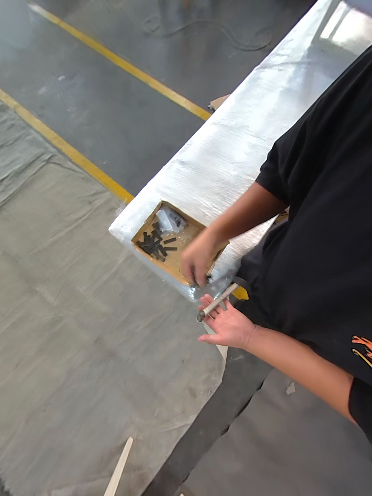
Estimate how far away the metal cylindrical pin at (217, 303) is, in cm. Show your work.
Opposite edges: (196, 320), (236, 283)
Actual span ≈ 16.9 cm
Span in the image = √((236 − 196)² + (320 − 283)²) = 54 px
Focal length ≈ 160 px
Depth = focal length × actual span ÷ span in the image = 160 × 16.9 ÷ 54 = 50.1 cm
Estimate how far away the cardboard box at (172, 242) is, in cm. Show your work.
Opposite edges: (132, 242), (190, 284)
Actual span ≈ 30.3 cm
Span in the image = √((190 − 132)² + (284 − 242)²) = 72 px
Depth = focal length × actual span ÷ span in the image = 160 × 30.3 ÷ 72 = 67.3 cm
